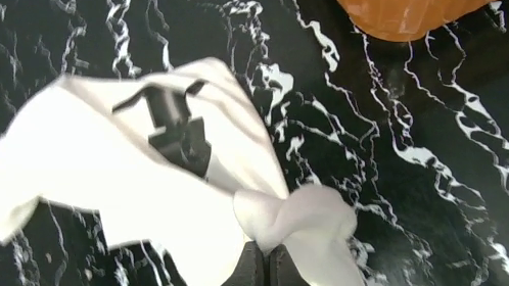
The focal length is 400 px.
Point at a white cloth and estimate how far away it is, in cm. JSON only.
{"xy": [68, 153], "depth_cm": 33.8}
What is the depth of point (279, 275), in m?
0.108
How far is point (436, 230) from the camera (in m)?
0.325
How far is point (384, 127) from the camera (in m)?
0.341
